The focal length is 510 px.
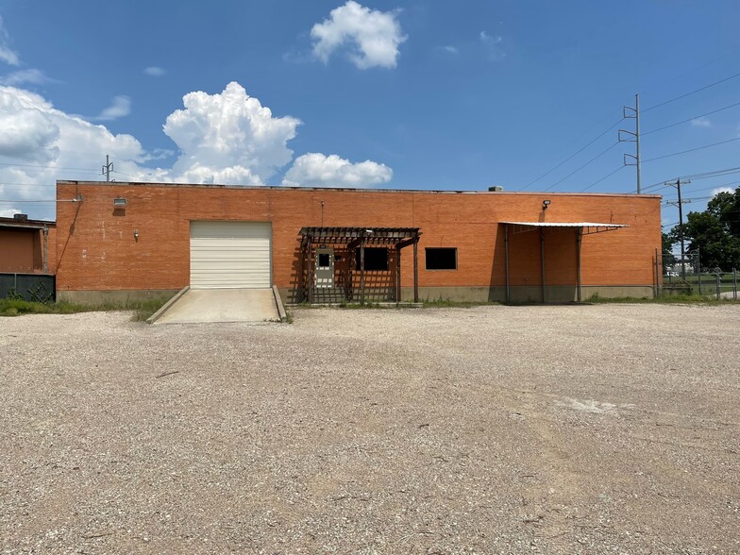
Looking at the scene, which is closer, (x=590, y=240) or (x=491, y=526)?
(x=491, y=526)

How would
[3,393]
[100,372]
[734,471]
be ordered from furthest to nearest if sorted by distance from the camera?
[100,372] > [3,393] > [734,471]

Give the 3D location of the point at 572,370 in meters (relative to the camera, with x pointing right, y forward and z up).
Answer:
(3.19, 8.00, -1.46)

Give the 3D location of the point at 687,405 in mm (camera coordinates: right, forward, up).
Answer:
(3787, 6059, -1525)

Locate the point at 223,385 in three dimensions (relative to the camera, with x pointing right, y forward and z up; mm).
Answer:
(-1946, 6738, -1433)

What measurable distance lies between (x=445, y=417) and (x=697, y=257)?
27.3 meters

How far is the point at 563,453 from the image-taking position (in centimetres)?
454

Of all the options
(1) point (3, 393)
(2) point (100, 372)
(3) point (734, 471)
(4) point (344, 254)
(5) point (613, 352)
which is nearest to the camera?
(3) point (734, 471)

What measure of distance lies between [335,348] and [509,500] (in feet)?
20.7

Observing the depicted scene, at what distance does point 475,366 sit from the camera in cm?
825

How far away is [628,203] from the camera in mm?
26125

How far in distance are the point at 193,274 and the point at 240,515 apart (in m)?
19.7

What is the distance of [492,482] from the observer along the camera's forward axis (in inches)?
155

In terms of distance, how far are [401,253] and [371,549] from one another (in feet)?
68.1

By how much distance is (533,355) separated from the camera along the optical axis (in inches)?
368

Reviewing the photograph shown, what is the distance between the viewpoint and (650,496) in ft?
12.2

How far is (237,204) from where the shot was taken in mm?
22062

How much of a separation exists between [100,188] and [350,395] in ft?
62.4

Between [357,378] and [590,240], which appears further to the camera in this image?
[590,240]

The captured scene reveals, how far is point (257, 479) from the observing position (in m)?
3.93

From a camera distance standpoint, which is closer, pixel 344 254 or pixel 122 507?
pixel 122 507

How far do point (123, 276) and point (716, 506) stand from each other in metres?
21.7

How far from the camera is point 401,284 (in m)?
23.3
